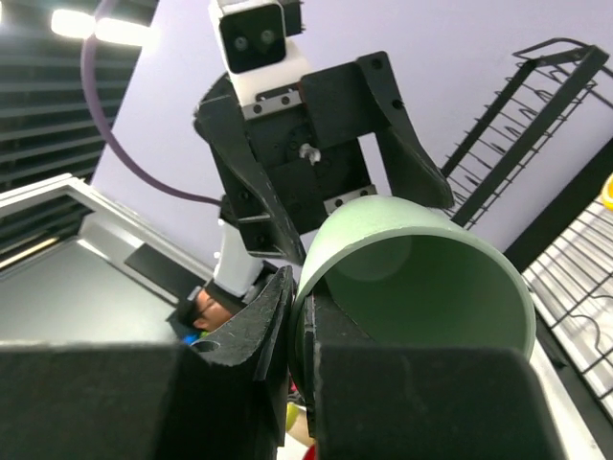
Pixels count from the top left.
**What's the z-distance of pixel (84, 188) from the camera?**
Close to 89.5 centimetres.

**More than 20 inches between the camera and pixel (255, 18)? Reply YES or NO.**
NO

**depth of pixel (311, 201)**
It's roughly 26.1 centimetres from the lens.

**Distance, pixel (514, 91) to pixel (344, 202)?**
Straight line: 42.4 centimetres.

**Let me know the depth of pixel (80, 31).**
193.7 centimetres or so.

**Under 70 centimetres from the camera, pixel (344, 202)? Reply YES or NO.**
YES

